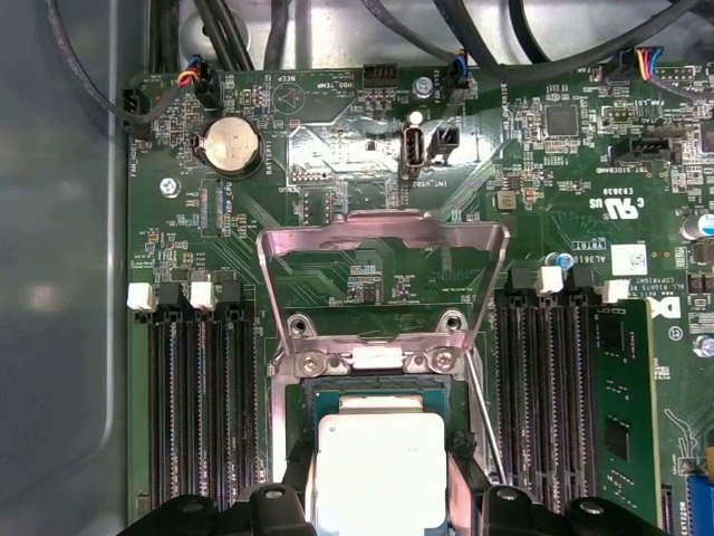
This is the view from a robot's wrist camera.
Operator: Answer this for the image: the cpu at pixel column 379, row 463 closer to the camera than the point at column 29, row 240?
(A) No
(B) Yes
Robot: A
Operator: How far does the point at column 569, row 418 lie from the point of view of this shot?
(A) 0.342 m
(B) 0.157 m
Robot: B
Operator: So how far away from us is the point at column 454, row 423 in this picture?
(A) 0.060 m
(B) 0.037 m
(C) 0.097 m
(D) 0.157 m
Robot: D
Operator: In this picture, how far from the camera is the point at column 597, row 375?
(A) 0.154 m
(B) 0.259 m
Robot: A
